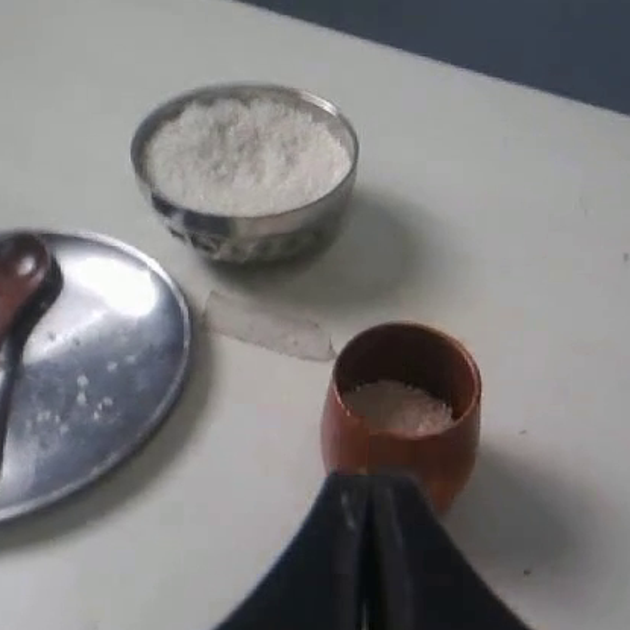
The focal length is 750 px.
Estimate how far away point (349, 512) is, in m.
0.10
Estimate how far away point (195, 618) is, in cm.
32.8
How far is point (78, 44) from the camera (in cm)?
66.8
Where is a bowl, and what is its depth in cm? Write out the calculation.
Pixel: (272, 237)
Edge pixels: (135, 173), (355, 173)
Size in the image = 355 - 135 = 220 px
Actual size ≈ 13.0 cm
Distance from the camera = focal length × actual size / size in the image = 750 × 13.0 / 220 = 44.3 cm
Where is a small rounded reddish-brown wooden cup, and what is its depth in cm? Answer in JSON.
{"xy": [410, 354], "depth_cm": 36.1}
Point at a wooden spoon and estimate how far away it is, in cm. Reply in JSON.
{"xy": [18, 264], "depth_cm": 45.1}
